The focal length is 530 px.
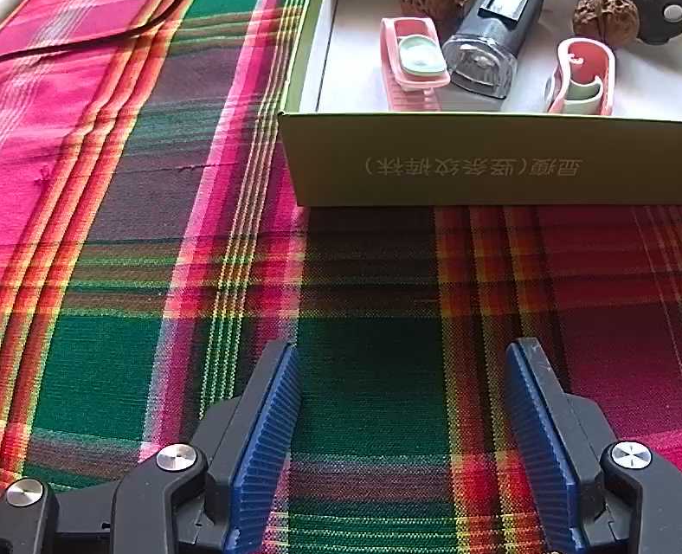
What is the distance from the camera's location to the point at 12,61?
0.24m

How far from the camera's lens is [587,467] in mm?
74

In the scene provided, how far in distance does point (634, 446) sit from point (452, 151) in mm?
85

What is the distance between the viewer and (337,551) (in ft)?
0.35

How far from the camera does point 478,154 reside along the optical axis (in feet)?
0.43

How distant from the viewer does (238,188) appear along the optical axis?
0.544ft

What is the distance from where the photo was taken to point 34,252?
161mm

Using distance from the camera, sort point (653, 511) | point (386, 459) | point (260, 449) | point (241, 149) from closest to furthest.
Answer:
1. point (653, 511)
2. point (260, 449)
3. point (386, 459)
4. point (241, 149)

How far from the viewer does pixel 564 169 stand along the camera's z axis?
13.3 cm

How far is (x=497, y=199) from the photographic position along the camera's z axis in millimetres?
146

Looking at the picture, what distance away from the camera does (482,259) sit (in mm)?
142

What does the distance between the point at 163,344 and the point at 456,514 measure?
0.09 meters

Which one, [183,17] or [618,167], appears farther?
[183,17]

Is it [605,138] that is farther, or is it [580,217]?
[580,217]

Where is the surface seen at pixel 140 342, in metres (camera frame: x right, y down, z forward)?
(-0.055, 0.019, 0.140)

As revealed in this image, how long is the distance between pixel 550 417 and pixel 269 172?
116mm

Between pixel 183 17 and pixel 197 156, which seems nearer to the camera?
pixel 197 156

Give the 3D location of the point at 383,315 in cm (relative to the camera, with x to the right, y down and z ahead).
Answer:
(1.1, 1.0, 13.6)

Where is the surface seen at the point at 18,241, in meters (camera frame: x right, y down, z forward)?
(-0.115, -0.009, 0.164)

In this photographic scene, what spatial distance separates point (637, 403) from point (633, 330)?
21 mm

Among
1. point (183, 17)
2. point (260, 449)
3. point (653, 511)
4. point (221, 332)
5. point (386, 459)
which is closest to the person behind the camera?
point (653, 511)

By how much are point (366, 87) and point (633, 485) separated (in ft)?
0.52

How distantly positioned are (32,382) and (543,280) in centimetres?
14.8
